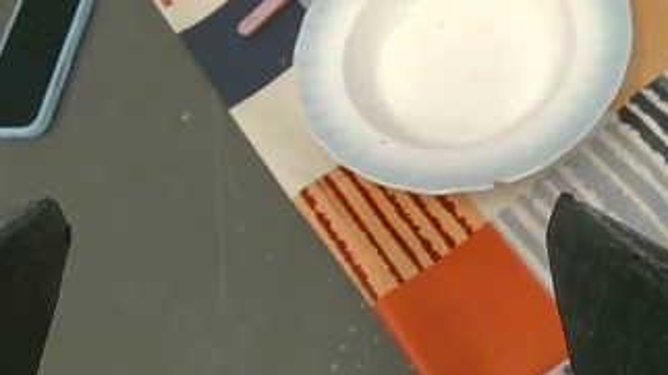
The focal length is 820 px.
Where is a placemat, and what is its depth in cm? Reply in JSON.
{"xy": [449, 270], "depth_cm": 47.0}
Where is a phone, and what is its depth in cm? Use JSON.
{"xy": [30, 69], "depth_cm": 66.5}
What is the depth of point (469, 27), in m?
0.524
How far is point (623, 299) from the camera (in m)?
0.114
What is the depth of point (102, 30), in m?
0.671
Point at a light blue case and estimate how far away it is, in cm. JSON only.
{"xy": [40, 125], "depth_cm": 63.5}
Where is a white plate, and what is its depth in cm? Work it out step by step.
Position in the image: (463, 48)
Edges: (302, 96), (627, 3)
Size in pixels = sqrt((627 - 302)^2 + (96 - 3)^2) = 338 px
Physical size ≈ 20.4 cm
Distance = focal length * physical size / size in pixels = 820 * 20.4 / 338 = 49.5 cm
